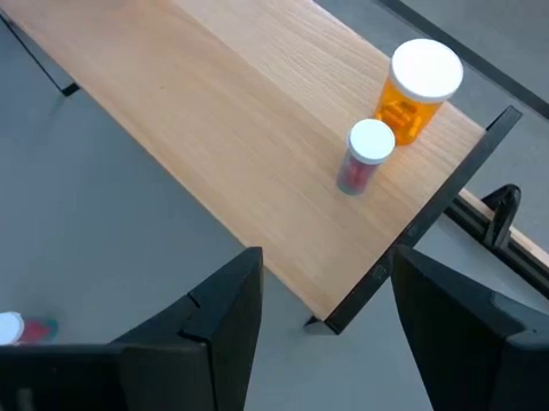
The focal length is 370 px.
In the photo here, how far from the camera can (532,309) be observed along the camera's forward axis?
2.58 inches

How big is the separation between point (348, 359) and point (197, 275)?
173mm

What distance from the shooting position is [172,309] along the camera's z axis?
0.070m

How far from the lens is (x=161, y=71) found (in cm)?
30.0

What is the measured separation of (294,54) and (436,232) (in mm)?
246

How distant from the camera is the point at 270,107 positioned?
0.288 m

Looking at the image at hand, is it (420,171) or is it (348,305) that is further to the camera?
(420,171)

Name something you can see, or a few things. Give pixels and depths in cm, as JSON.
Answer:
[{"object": "orange bottle", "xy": [423, 85], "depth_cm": 21.6}]

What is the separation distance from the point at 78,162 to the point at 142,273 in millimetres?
153

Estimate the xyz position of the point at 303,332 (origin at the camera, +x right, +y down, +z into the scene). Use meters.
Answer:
(0.030, 0.127, 0.371)

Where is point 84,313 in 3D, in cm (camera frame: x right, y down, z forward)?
(-18.7, 10.7, 38.0)

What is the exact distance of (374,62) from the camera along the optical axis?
0.301 metres

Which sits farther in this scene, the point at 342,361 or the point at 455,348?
the point at 342,361

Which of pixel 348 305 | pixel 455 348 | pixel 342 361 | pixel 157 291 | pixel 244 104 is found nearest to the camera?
pixel 455 348

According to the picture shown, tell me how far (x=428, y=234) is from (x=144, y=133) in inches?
12.03

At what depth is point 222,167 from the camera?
271 millimetres

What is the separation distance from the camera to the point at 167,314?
6.8cm

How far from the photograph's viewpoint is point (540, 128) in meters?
1.411
